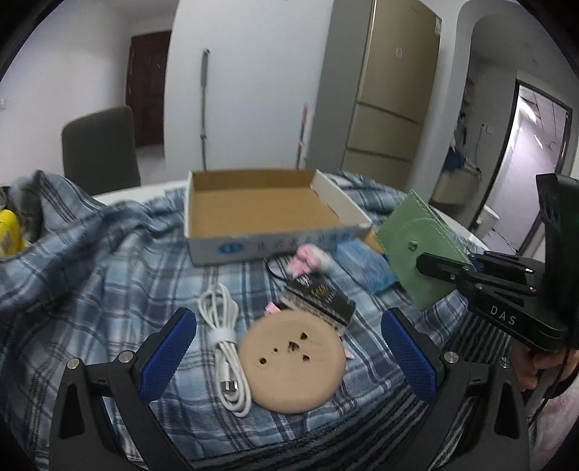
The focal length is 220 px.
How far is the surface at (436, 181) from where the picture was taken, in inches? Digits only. 58
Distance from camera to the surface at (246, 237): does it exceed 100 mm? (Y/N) Y
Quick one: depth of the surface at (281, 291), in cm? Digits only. 23
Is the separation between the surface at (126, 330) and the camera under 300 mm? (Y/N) Y
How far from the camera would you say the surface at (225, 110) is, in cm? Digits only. 113
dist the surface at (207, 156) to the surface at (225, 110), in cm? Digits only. 31
